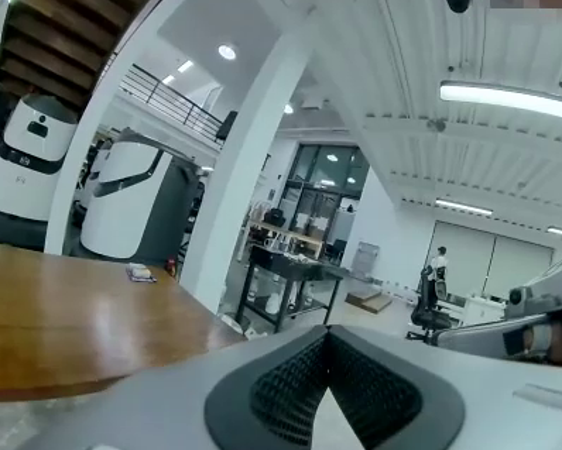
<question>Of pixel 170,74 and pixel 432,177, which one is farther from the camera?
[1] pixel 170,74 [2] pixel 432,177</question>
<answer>1</answer>
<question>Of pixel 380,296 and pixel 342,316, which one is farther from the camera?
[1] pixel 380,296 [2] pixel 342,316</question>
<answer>1</answer>
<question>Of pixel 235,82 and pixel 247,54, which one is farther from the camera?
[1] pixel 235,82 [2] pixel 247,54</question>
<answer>1</answer>
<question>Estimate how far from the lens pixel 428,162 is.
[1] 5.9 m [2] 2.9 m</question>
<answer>2</answer>
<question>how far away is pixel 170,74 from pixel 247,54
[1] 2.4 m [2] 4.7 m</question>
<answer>1</answer>
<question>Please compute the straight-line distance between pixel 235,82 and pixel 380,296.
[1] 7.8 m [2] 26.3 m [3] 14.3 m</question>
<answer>1</answer>
